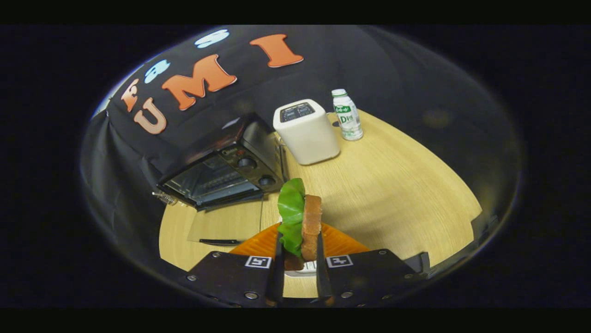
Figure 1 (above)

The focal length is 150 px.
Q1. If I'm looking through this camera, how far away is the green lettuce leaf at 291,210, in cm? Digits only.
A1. 12.5

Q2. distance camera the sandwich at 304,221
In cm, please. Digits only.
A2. 11.5

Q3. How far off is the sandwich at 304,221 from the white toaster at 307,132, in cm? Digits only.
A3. 25.7

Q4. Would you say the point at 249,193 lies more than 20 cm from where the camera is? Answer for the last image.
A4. Yes.

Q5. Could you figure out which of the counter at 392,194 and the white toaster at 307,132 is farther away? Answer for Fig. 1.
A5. white toaster

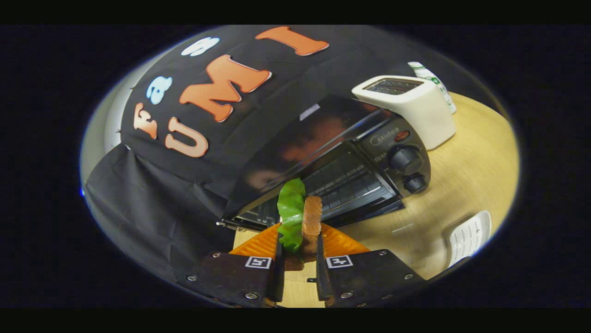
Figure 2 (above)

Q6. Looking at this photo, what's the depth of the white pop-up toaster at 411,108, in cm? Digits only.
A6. 16.0

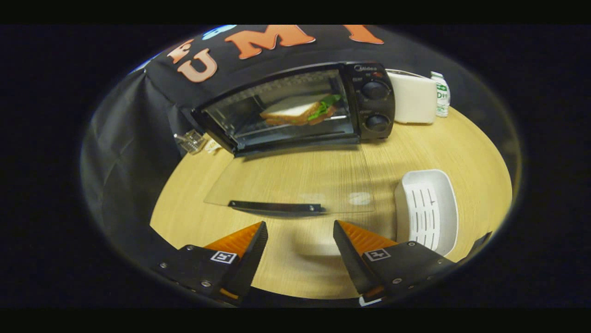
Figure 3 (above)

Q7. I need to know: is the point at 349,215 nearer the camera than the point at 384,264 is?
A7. No.

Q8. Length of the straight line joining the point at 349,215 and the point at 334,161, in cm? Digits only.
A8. 11.7

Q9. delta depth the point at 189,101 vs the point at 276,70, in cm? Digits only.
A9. 17.5

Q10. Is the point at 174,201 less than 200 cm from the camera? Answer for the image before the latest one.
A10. Yes.

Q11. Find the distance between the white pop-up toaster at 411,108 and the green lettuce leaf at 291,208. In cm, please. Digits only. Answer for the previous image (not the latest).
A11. 22.9

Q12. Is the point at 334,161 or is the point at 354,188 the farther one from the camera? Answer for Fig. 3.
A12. point at 334,161

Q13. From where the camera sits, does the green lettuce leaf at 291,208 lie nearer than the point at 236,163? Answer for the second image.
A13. Yes.

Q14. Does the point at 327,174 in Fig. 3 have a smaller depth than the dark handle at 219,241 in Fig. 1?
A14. Yes.

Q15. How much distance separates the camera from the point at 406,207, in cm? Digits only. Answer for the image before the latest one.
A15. 20.0

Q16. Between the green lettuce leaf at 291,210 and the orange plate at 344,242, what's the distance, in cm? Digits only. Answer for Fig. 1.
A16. 5.4

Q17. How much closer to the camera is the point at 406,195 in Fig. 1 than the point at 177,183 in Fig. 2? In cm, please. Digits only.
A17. 64.5

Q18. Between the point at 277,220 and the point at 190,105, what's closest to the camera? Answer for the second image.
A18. point at 277,220

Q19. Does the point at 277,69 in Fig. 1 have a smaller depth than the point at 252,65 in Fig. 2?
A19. No.

